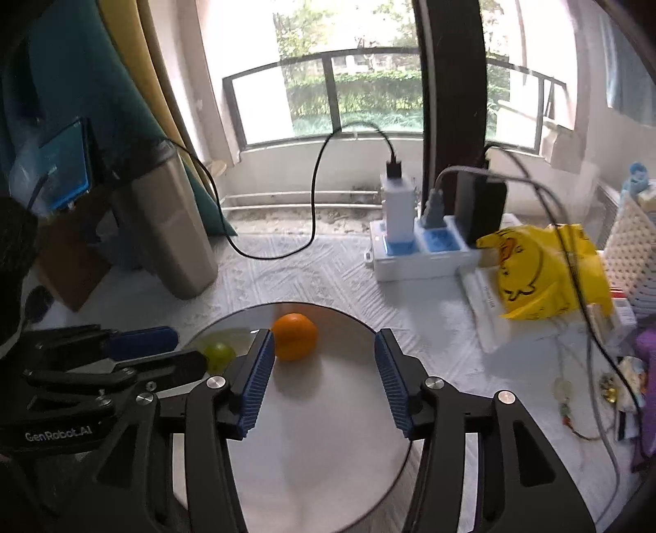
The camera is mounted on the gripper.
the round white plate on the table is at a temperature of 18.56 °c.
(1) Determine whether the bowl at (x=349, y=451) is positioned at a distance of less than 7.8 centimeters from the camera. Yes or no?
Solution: No.
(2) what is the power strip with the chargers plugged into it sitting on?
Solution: it's sitting on the table, on top of a white patterned cloth.
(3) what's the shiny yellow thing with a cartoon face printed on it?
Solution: it's a crumpled yellow plastic bag or wrapper.
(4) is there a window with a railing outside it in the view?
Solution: yes, there is
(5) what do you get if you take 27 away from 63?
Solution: 36
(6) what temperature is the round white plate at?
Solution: the round white plate is at 18.56 °c.
